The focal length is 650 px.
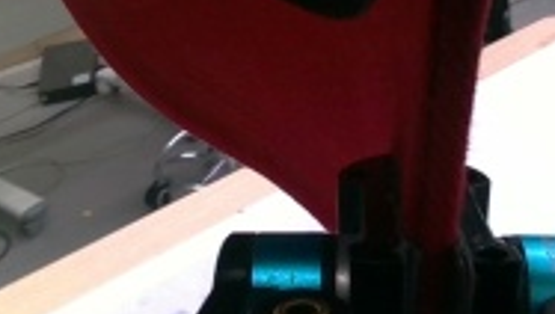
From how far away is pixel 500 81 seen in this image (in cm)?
58.7

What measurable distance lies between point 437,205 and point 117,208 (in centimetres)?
165.1

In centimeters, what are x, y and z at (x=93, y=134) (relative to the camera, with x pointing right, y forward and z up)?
(-55.1, 203.1, 6.6)

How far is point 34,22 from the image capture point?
189.6cm

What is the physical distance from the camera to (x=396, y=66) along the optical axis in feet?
0.285

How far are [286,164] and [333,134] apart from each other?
0.028 m

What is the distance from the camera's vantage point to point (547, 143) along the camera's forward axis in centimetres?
48.8

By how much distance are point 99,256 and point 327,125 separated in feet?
1.252

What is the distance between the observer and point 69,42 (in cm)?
253.6

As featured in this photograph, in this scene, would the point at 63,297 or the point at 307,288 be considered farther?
the point at 63,297

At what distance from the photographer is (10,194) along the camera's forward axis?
1.688 m

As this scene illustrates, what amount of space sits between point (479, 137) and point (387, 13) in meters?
0.451

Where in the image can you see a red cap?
(262, 34)

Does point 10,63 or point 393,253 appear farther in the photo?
point 10,63

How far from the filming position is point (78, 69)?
2329 millimetres

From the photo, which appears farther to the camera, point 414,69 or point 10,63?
point 10,63

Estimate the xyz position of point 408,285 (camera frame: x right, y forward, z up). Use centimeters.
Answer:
(1.7, 8.2, -1.7)

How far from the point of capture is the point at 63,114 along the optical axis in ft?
7.132
